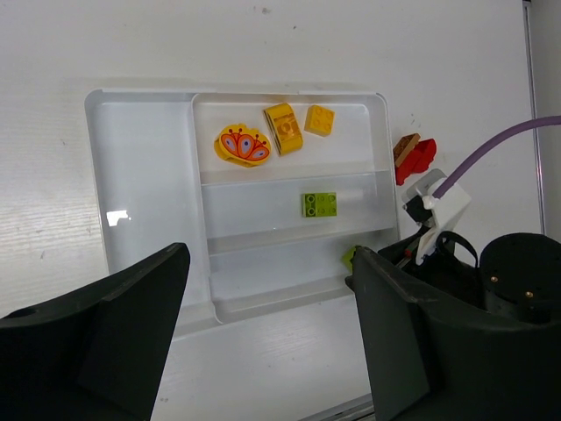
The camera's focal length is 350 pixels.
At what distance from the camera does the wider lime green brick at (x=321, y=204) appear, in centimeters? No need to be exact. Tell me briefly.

About 45 cm from the camera.

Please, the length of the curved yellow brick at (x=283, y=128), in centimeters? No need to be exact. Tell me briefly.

6 cm or so.

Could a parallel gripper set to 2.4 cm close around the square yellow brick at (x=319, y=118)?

no

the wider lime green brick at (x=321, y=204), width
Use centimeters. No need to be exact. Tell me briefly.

About 3 cm, judging by the image.

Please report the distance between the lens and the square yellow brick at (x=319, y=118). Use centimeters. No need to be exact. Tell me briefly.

Roughly 45 cm.

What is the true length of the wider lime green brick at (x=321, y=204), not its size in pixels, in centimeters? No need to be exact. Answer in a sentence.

It measures roughly 5 cm.

